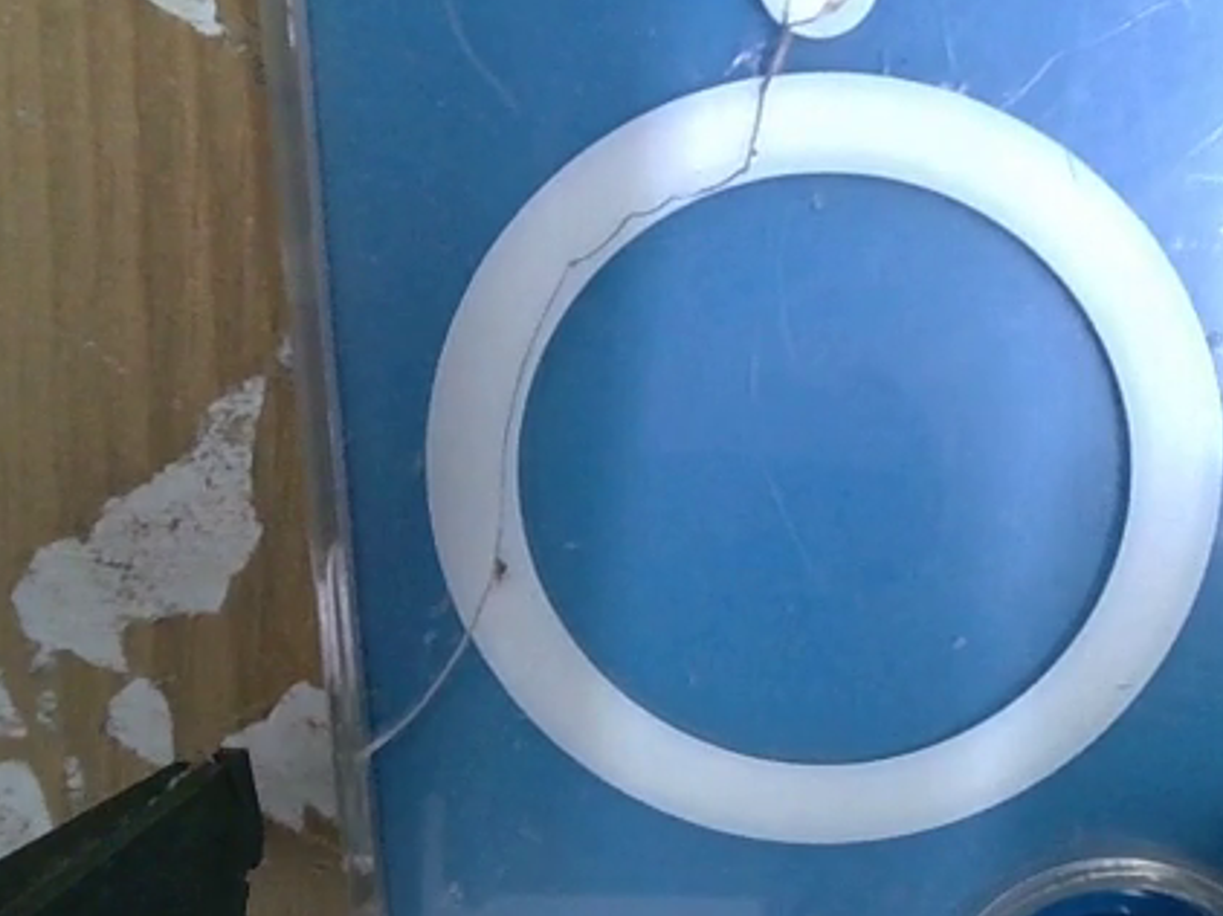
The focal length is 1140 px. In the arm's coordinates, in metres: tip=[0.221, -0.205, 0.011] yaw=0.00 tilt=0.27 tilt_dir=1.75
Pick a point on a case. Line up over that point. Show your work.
Case: pixel (827, 117)
Going straight down, the gripper lands at: (764, 825)
Offset right in the picture ≈ 0.005 m
Offset up in the picture ≈ 0.057 m
Picture right, in the arm's axes = (cos(yaw), sin(yaw)) = (cos(0.00), sin(0.00)) = (1.000, 0.000)
Picture up, in the arm's axes = (-sin(yaw), cos(yaw)) = (0.000, 1.000)
Move = offset right · picture right + offset up · picture up = 0.005 · (1.000, 0.000) + 0.057 · (0.000, 1.000) = (0.005, 0.057) m
Goal = tip + move = (0.221, -0.205) + (0.005, 0.057) = (0.226, -0.148) m
Distance to move = √(0.005² + 0.057²) = 0.057 m
Lined up already (within 0.02 m)? 0.057 ≥ 0.02, so no
